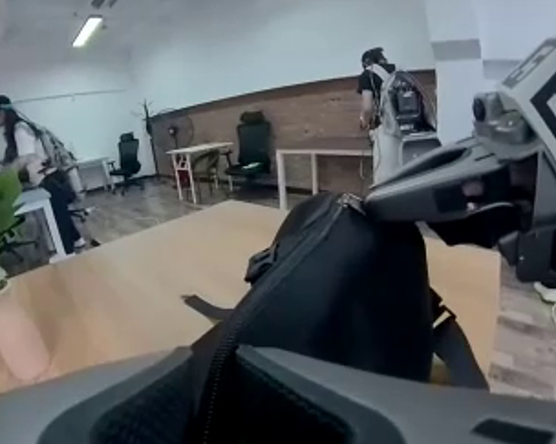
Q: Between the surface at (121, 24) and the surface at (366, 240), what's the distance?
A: 547 centimeters.
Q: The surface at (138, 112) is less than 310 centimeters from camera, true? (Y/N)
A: N.
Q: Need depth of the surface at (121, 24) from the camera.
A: 359 centimeters.
